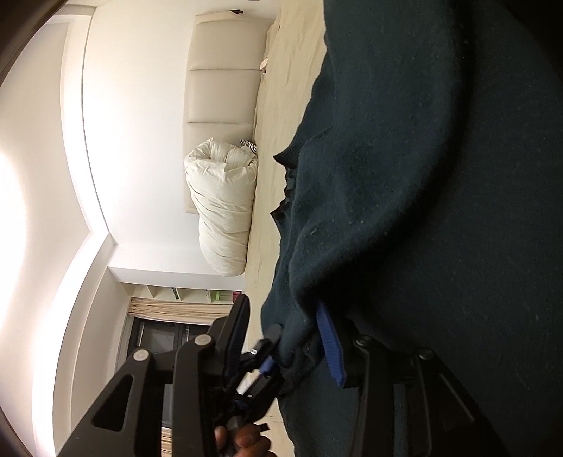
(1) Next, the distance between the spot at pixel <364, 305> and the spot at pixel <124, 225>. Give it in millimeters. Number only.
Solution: 2833
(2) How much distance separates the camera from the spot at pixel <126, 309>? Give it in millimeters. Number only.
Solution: 2312
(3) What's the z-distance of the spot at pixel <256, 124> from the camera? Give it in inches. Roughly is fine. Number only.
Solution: 50
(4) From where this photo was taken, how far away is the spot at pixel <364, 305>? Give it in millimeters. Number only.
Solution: 116
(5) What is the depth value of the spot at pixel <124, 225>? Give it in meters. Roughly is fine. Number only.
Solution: 2.13
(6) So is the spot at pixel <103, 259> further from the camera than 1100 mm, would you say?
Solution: yes
